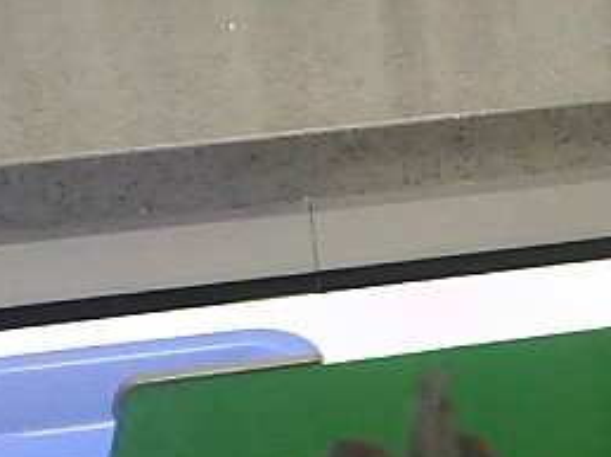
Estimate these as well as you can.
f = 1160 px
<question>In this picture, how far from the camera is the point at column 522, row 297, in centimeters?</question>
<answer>58.1 centimeters</answer>
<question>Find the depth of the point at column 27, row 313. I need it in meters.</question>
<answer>0.610 meters</answer>
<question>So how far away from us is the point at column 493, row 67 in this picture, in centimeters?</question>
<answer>61.7 centimeters</answer>
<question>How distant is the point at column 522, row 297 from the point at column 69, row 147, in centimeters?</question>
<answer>23.4 centimeters</answer>
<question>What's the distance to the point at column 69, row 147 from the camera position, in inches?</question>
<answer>22.7 inches</answer>
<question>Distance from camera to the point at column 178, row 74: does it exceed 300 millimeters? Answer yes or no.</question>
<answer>yes</answer>
